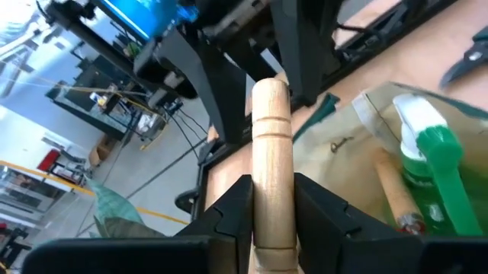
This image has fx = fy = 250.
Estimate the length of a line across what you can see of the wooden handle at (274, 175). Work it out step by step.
True size ~ 1.6 cm
Edge pixels: (252, 176), (292, 175)
Apparent size = sqrt((292 - 252)**2 + (176 - 175)**2) = 40 px
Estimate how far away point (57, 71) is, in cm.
441.6
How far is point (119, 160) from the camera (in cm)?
501.9
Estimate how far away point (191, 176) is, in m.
2.58
